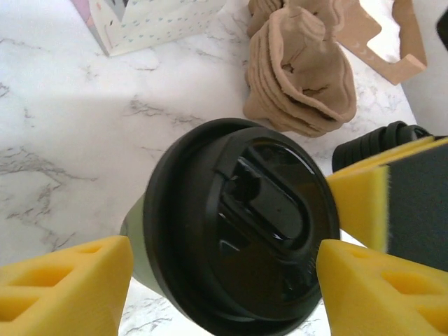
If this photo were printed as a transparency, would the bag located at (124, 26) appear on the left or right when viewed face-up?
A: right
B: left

B: left

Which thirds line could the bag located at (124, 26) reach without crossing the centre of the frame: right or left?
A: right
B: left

B: left

